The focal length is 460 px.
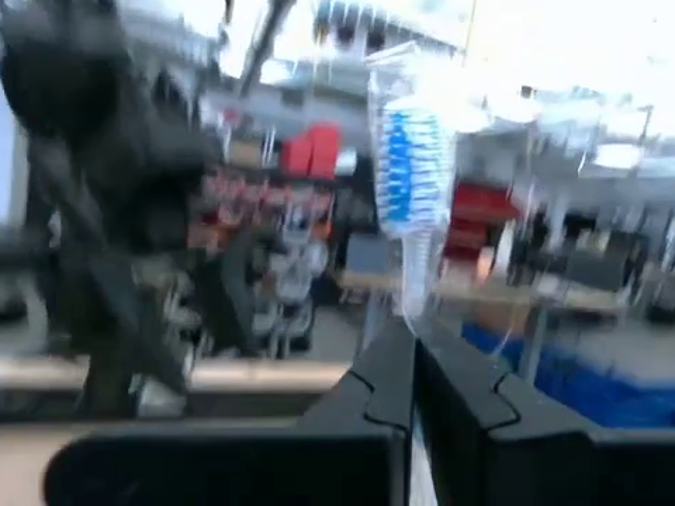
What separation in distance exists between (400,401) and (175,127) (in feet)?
0.782

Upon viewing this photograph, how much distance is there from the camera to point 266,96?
4.319 metres

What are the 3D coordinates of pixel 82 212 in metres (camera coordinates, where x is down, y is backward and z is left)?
(-0.023, -0.265, 0.144)

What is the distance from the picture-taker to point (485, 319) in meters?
3.432

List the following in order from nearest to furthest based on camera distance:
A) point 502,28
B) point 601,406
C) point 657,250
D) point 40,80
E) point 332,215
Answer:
point 40,80, point 332,215, point 601,406, point 502,28, point 657,250

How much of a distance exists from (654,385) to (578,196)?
2.215m

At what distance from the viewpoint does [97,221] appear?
0.263m

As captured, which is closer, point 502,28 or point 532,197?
point 502,28

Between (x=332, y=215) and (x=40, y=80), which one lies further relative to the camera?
(x=332, y=215)

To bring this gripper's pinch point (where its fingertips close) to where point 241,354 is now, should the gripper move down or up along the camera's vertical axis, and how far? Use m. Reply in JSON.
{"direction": "down", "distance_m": 0.040}

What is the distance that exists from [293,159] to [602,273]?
2525 millimetres

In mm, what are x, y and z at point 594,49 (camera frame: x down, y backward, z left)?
(-1752, -3745, -2213)

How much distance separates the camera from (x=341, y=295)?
2.292 metres

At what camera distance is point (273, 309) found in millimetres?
2231

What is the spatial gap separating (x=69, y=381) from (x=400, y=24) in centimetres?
382.3

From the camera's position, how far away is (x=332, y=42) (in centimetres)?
384.2

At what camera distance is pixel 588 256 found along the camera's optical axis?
3365 mm

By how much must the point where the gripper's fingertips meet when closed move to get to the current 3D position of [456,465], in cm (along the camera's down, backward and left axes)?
(1.4, 3.9, -0.1)

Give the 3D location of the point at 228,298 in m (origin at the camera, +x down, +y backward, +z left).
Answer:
(0.027, -0.275, 0.064)

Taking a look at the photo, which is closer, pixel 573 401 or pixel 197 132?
pixel 197 132

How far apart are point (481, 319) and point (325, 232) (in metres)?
1.809

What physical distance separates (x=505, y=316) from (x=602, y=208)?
2170 mm

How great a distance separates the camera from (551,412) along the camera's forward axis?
5.9 cm

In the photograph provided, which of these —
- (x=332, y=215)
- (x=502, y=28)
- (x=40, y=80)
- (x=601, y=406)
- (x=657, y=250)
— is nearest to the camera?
(x=40, y=80)

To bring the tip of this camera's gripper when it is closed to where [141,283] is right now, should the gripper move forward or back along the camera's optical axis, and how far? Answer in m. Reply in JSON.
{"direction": "forward", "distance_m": 0.160}

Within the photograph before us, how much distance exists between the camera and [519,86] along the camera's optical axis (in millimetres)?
4102

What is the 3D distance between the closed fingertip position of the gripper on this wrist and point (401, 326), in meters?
0.014
